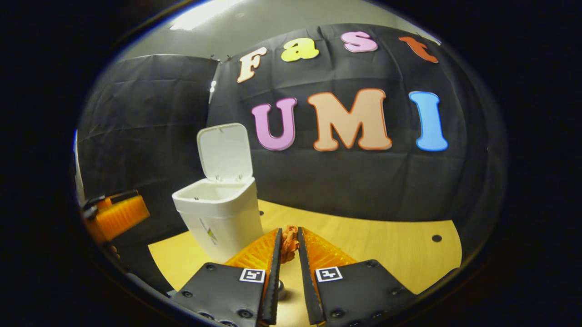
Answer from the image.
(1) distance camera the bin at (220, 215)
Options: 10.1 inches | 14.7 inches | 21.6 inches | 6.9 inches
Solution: 10.1 inches
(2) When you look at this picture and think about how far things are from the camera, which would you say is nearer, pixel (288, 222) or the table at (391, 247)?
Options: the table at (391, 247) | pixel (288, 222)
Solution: the table at (391, 247)
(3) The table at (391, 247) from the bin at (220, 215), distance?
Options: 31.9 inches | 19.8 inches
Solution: 19.8 inches
